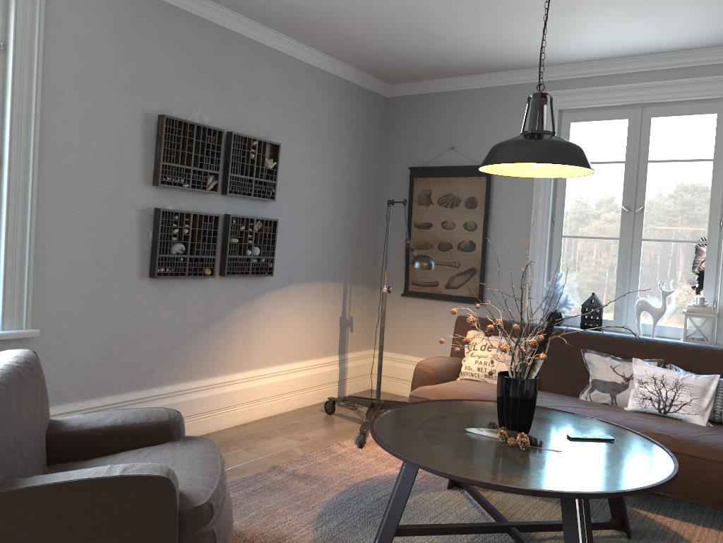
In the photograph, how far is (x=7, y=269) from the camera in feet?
9.94

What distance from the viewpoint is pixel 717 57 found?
416 cm

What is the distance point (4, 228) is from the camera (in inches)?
119

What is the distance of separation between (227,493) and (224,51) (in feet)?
9.38

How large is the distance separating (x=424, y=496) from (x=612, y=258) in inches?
94.4

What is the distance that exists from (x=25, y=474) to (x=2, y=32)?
2114 mm

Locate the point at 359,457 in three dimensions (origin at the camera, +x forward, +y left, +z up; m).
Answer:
(3.76, 0.01, -1.14)

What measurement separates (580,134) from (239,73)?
2.55 m

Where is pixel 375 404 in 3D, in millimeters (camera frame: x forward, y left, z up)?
(4396, -97, -958)

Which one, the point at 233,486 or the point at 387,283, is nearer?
the point at 233,486

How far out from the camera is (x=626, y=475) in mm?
2364

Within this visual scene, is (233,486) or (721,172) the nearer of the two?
(233,486)

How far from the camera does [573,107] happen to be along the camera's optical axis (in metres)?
4.71

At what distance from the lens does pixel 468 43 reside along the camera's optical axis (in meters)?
4.35

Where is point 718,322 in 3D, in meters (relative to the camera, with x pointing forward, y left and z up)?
(4.17, -2.37, -0.36)

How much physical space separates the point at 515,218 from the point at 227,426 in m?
2.69

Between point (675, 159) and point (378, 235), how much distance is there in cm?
249

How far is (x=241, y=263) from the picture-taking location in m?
4.27

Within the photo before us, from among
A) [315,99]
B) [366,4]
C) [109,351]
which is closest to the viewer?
[109,351]

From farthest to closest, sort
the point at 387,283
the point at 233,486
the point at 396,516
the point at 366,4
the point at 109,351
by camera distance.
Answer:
the point at 387,283
the point at 366,4
the point at 109,351
the point at 233,486
the point at 396,516

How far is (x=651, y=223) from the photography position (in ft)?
14.6

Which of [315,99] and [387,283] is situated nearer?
[315,99]

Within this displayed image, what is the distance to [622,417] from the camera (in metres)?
3.43
